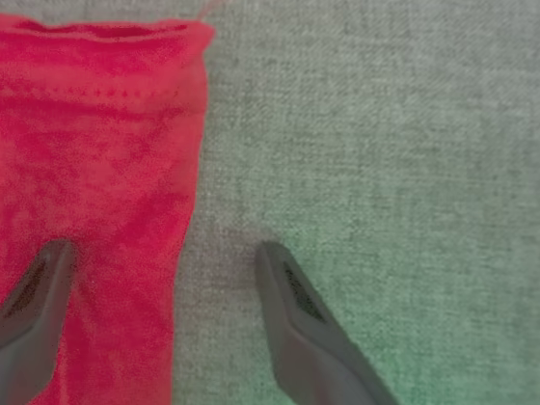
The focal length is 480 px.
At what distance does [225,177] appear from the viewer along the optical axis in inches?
4.72

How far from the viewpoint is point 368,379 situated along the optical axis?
0.077 m

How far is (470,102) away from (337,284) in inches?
2.22

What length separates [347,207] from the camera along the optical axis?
125mm

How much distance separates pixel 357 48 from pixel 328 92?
0.013m

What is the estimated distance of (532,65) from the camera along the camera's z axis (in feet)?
0.441

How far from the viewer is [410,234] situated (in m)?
0.125

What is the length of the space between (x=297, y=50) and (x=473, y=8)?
46 mm

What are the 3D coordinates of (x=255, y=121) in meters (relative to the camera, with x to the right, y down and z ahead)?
(-0.004, -0.021, 0.123)

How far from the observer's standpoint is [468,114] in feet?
0.431

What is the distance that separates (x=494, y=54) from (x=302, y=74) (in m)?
0.048

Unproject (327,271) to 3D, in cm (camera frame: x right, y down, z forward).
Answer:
(1.3, 1.6, 12.0)

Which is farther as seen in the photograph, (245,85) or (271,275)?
(245,85)

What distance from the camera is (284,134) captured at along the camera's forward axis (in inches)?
4.89

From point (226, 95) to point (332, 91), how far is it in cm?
2.7

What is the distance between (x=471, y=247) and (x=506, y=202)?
0.014 meters

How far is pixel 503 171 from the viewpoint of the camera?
13.0cm

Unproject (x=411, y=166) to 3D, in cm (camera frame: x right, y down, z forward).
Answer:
(3.4, -0.9, 12.8)

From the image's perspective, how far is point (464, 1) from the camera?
0.134 meters

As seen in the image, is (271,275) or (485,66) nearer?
(271,275)
